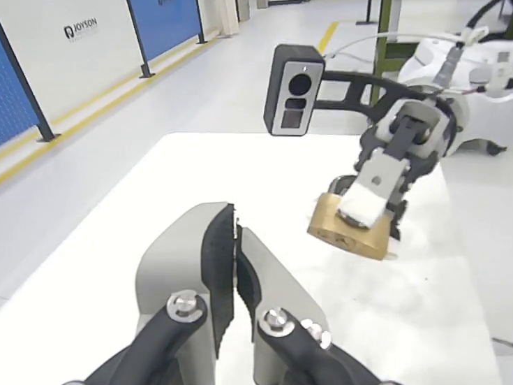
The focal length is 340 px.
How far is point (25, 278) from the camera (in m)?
1.35
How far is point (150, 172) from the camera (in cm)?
67.6
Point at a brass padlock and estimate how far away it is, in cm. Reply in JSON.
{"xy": [326, 225], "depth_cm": 19.6}
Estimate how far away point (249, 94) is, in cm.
273.1
